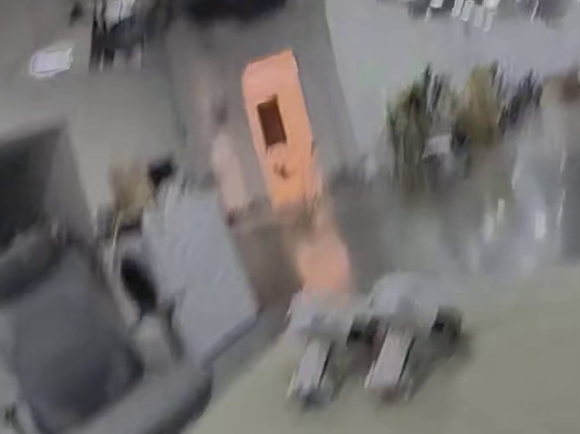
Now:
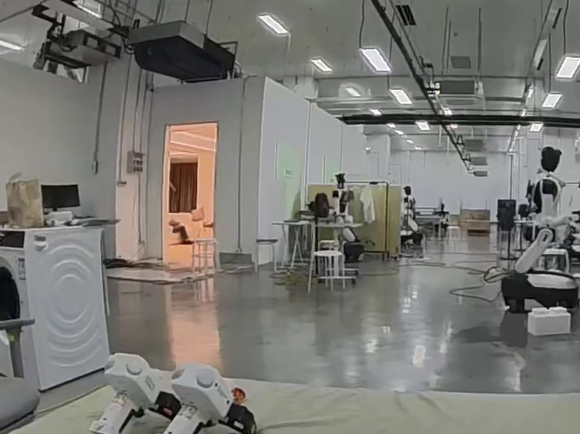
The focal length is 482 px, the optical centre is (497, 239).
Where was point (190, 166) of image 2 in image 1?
[272, 102]
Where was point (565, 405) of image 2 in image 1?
out of view
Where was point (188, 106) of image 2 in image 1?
[255, 44]
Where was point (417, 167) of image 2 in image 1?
[496, 41]
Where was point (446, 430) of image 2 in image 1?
out of view
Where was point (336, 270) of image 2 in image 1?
[449, 164]
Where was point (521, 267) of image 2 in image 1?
out of view
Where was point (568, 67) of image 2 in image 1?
out of view
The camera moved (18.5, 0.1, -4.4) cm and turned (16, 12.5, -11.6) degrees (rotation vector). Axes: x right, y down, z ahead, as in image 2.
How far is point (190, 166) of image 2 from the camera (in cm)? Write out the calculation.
Same point in image 1: (272, 102)
Lens distortion: too large to triangulate
Estimated depth ~ 704.2 cm
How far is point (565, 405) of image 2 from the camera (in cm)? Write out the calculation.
Same point in image 1: out of view, so can't triangulate
Estimated depth ~ 114.7 cm
